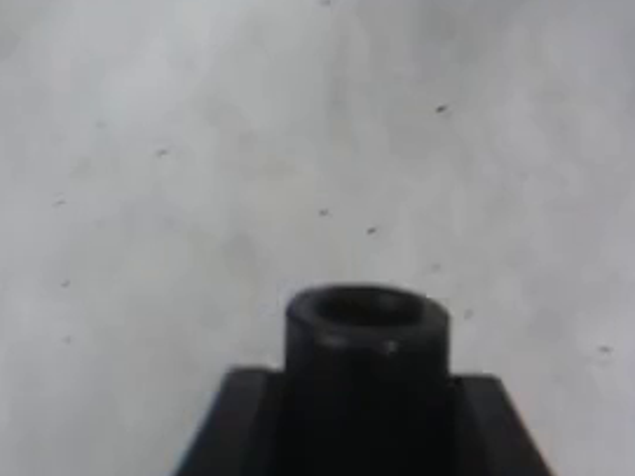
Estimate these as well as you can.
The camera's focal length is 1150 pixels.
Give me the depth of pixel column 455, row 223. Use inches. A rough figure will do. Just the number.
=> 12
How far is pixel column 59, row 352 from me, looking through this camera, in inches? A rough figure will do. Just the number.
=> 11
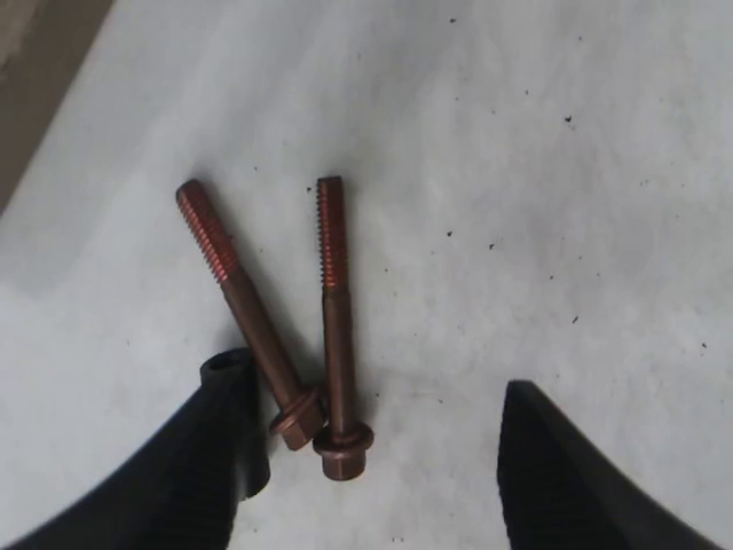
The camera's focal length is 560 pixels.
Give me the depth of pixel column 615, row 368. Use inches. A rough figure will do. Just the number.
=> 7
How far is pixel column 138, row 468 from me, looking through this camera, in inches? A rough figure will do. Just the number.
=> 3
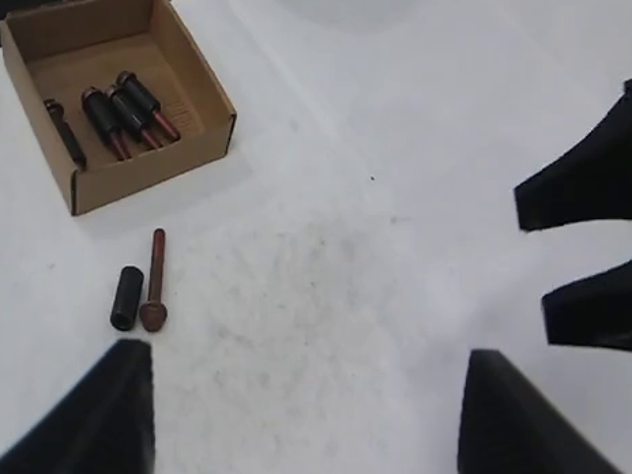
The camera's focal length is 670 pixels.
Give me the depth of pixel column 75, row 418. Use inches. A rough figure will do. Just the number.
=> 4
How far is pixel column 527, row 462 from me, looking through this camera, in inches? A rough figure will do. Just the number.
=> 4
